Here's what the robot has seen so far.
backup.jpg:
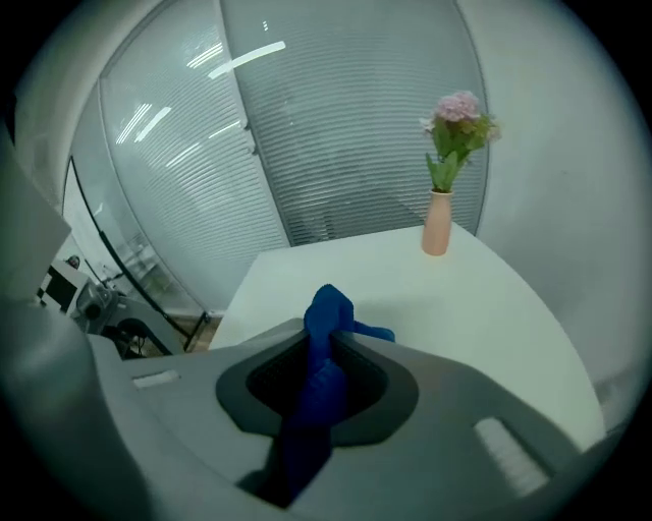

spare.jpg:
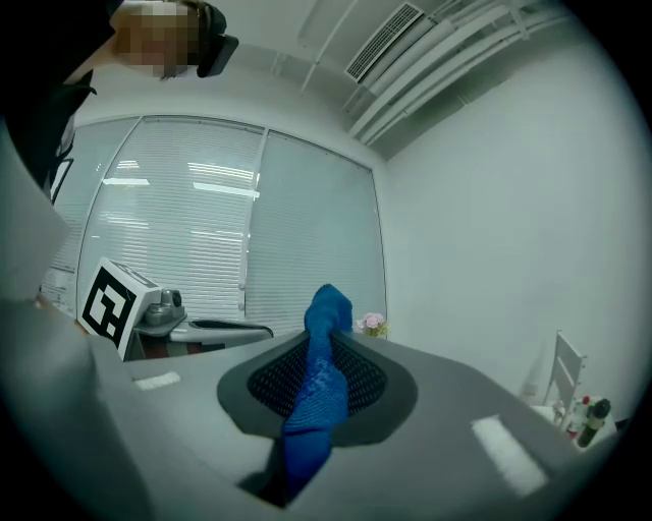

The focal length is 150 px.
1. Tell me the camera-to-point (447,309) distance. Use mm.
866 millimetres
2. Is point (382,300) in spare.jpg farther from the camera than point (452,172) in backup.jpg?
Yes
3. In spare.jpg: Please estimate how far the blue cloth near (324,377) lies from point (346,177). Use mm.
1477 millimetres
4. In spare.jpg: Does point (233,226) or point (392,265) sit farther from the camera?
Point (392,265)
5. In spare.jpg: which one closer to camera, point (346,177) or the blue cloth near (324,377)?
The blue cloth near (324,377)
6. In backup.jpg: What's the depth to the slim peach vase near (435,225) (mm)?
254 millimetres
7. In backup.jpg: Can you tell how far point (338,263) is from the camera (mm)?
335 millimetres
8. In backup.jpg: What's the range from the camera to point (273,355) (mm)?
67 millimetres
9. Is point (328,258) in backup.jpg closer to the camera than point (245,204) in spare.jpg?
Yes
